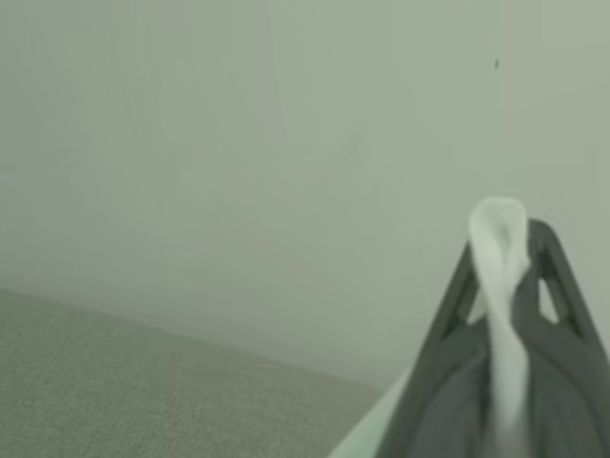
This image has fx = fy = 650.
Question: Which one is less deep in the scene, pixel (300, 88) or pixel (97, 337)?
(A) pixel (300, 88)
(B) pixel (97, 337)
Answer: (B) pixel (97, 337)

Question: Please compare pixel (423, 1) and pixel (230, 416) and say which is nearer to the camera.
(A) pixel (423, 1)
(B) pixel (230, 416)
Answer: (B) pixel (230, 416)

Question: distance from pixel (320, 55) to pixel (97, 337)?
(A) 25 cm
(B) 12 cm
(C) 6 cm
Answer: (A) 25 cm

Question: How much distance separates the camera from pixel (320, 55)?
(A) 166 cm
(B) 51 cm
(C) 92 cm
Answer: (B) 51 cm

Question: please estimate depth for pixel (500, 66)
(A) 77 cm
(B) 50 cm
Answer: (B) 50 cm

